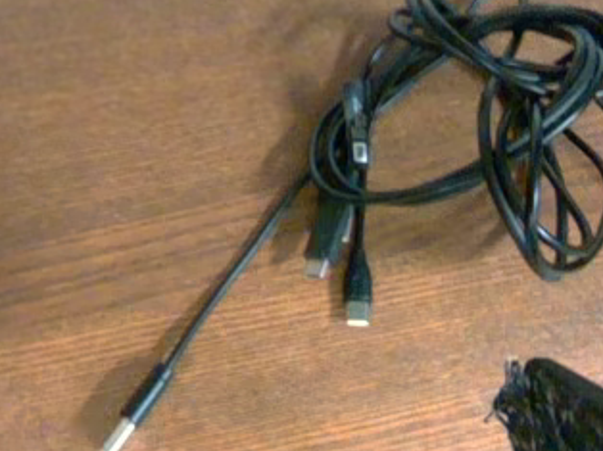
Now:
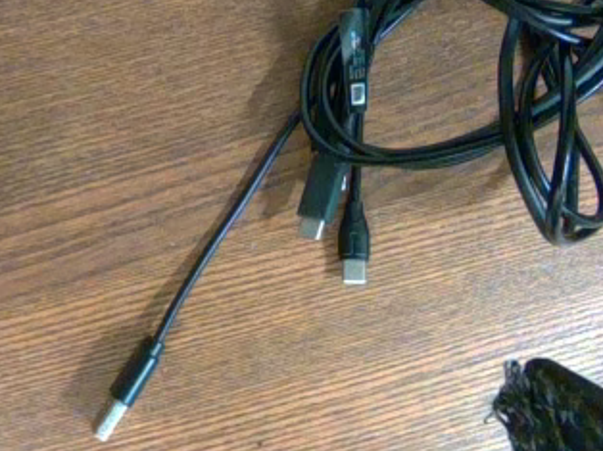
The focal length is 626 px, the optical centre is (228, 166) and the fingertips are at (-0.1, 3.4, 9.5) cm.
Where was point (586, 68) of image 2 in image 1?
[552, 112]
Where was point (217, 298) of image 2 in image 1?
[227, 335]
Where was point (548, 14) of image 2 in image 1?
[520, 72]
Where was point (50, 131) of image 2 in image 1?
[86, 179]
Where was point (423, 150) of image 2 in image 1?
[416, 188]
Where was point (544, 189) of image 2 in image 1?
[521, 213]
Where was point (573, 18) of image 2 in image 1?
[540, 75]
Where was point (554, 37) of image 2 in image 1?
[524, 90]
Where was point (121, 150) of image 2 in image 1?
[148, 198]
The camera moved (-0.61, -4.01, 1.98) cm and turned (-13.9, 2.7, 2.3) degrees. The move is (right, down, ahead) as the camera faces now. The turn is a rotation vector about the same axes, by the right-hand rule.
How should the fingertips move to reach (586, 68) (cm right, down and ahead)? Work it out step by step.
Same point in image 1: (552, 112)
Lens distortion: small
Corrected for the turn = (552, 112) rotated by (13.9, -2.7, -2.3) degrees = (526, -57)
Disparity in y = -57 - 68 = -125 px
Pixels from centre = -57 - 166 = -223 px
Depth = (focal length * move down - pixels from centre * move ahead) / disparity = (626 * (-4.01) - (-223) * 1.98) / (-125) = (-2510.26 - (-441.54)) / (-125) = -2068.72 / (-125) = 16.5 cm
Right of the camera = (x - centre x) * depth / focal length = (586 - 228) * 16.5 / 626 = 9.4 cm
Down from the camera = (y - centre y) * depth / focal length = (68 - 166) * 16.5 / 626 = -2.6 cm
From the fingertips = (right, down, depth) - fingertips = (9.4, -2.6, 16.5) - (-0.1, 3.4, 9.5) = (9.5, -6.0, 7.0) cm
Would the fingertips close on that exact spot? no
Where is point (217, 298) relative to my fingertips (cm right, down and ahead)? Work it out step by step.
Same point in image 1: (227, 335)
Lens distortion: small
Corrected for the turn = (227, 335) rotated by (13.9, -2.7, -2.3) degrees = (201, 180)
Disparity in y = 180 - 298 = -118 px
Pixels from centre = 180 - 166 = 14 px
Depth = (focal length * move down - pixels from centre * move ahead) / disparity = (626 * (-4.01) - 14 * 1.98) / (-118) = (-2510.26 - 27.72) / (-118) = -2537.98 / (-118) = 21.5 cm
Right of the camera = (x - centre x) * depth / focal length = (217 - 228) * 21.5 / 626 = -0.4 cm
Down from the camera = (y - centre y) * depth / focal length = (298 - 166) * 21.5 / 626 = 4.5 cm
From the fingertips = (right, down, depth) - fingertips = (-0.4, 4.5, 21.5) - (-0.1, 3.4, 9.5) = (-0.3, 1.1, 12.0) cm
Would the fingertips close on that exact spot? no
